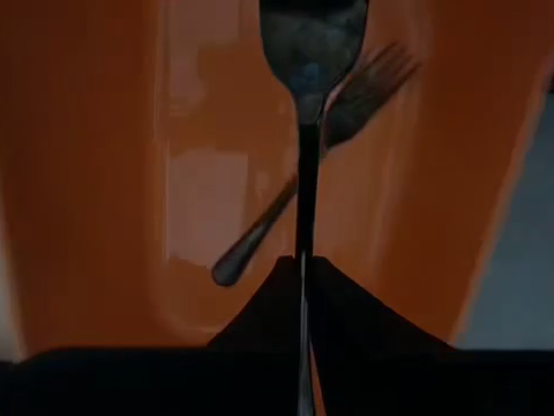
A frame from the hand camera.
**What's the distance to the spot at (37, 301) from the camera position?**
Approximately 5.3 in.

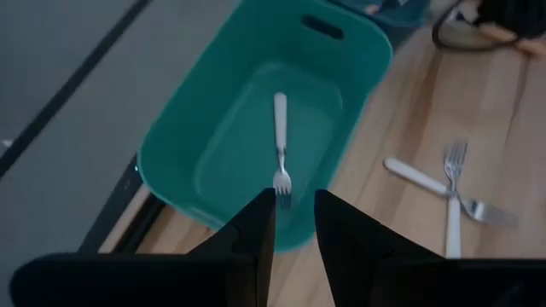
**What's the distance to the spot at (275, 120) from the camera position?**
Approximately 15.4 in.

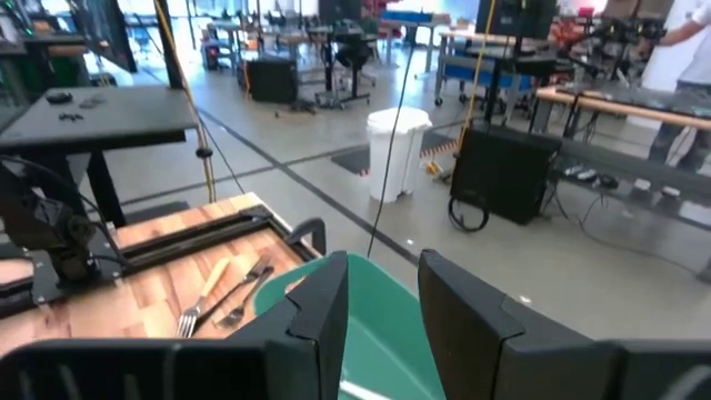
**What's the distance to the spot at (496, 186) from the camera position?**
Approximately 96.2 in.

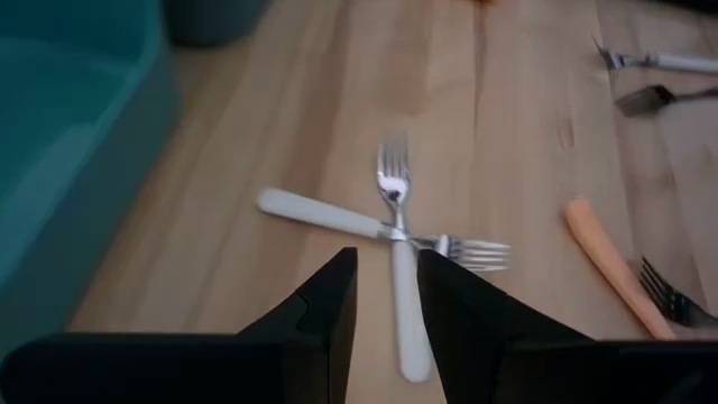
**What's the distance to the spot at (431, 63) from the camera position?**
Approximately 13.1 in.

